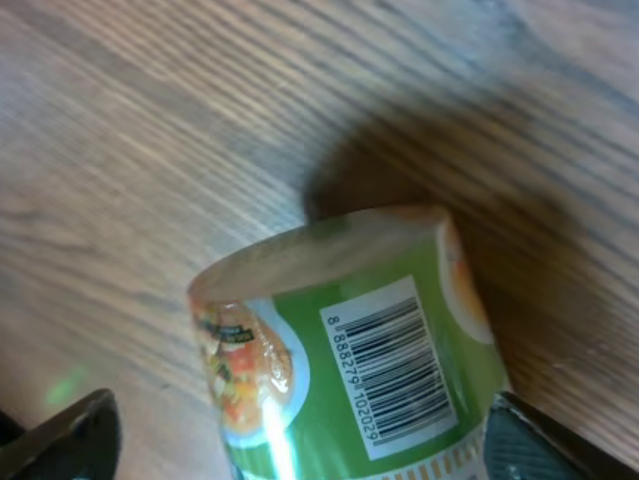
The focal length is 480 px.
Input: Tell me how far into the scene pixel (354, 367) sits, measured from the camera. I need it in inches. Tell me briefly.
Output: Close to 3.9 in.
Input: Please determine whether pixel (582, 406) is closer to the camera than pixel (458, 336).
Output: no
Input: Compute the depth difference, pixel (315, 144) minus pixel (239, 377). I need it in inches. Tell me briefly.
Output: That's about 1.8 in.
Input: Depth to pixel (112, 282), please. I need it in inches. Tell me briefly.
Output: Close to 8.7 in.
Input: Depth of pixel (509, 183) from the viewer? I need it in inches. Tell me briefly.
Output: Around 5.3 in.
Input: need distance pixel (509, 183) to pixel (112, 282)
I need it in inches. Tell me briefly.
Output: Estimated: 7.0 in.
